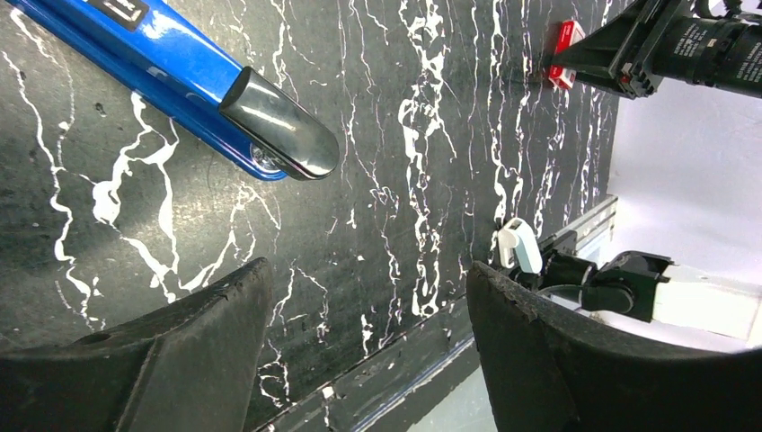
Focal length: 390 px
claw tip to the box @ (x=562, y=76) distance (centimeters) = 43.9
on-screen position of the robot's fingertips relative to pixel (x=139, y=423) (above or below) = above
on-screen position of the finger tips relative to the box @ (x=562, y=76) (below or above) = below
